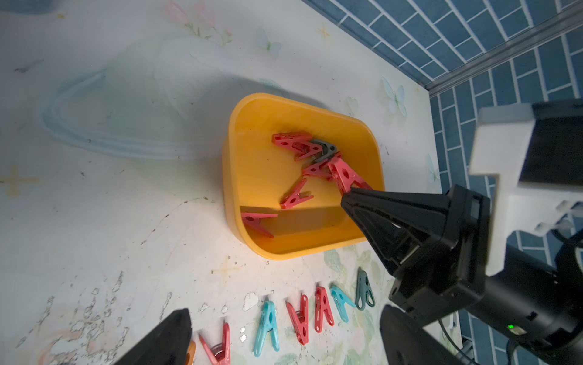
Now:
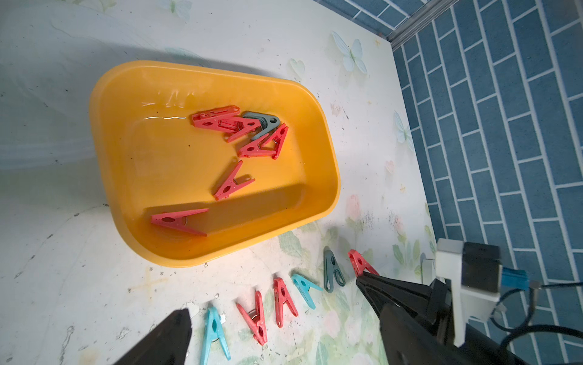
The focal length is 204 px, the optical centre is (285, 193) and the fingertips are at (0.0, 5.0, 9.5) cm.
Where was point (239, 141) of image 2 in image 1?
[305, 161]
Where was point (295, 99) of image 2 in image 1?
[355, 134]
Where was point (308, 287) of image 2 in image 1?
[344, 301]
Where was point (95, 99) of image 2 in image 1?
[233, 118]
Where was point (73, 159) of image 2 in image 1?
[189, 157]
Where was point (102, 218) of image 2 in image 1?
[201, 208]
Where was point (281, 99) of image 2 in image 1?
[343, 132]
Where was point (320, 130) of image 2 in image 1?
[374, 163]
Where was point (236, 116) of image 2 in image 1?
[306, 140]
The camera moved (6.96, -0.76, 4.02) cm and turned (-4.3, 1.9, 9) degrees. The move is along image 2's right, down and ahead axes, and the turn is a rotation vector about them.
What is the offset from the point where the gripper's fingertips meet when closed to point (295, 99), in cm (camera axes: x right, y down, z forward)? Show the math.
Same point in image 1: (355, 134)
Lens distortion: small
Corrected for the turn = (355, 134) rotated by (4.3, -1.9, -9) degrees = (338, 108)
Shift in x = 338 − 295 = 43 px
Pixels from centre = 338 − 285 = 53 px
Depth = (focal length × move right − pixels from centre × move ahead) / shift = (204 × 6.96 − 53 × 4.02) / 43 = (1419.84 − 213.06) / 43 = 1206.78 / 43 = 28.1 cm
Right of the camera ≈ 1.4 cm
Down from the camera ≈ -12.0 cm
Offset = (right, down, depth) − fingertips = (1.4, -12.0, 28.1) − (0.0, 5.0, 9.5) = (1.4, -17.0, 18.6) cm
If I closed now, would that point be between the fingertips? no
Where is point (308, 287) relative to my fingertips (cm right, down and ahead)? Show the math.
Same point in image 1: (344, 301)
Lens distortion: small
Corrected for the turn = (344, 301) rotated by (4.3, -1.9, -9) degrees = (349, 272)
Shift in x = 349 − 308 = 41 px
Pixels from centre = 349 − 285 = 64 px
Depth = (focal length × move right − pixels from centre × move ahead) / shift = (204 × 6.96 − 64 × 4.02) / 41 = (1419.84 − 257.28) / 41 = 1162.56 / 41 = 28.4 cm
Right of the camera ≈ 3.2 cm
Down from the camera ≈ 12.2 cm
Offset = (right, down, depth) − fingertips = (3.2, 12.2, 28.4) − (0.0, 5.0, 9.5) = (3.2, 7.2, 18.9) cm
If I closed now, would that point be between the fingertips? no
